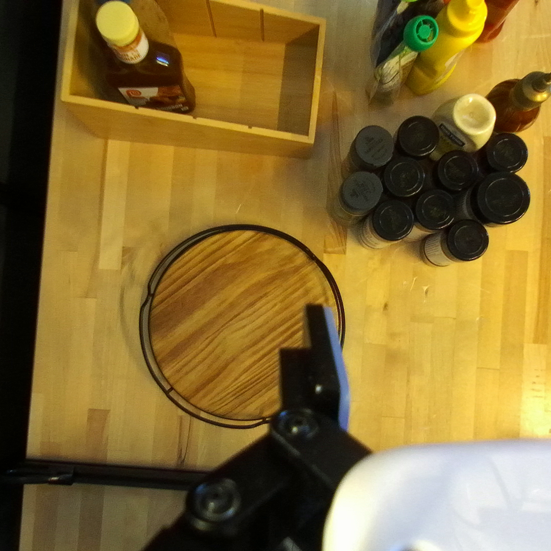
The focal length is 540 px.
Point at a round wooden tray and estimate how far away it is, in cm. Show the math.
Location: (234, 283)
Endpoints: (165, 393), (303, 245)
Size in pixels = sqrt((303 - 165)^2 + (393 - 245)^2) = 202 px
Physical size: about 24.4 cm
Depth = focal length * physical size / size in pixels = 540 * 24.4 / 202 = 65.2 cm
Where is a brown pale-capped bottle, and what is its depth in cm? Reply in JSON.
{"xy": [516, 96], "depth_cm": 53.6}
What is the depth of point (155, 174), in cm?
67.9
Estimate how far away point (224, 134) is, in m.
0.62
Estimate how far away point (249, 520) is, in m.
0.09
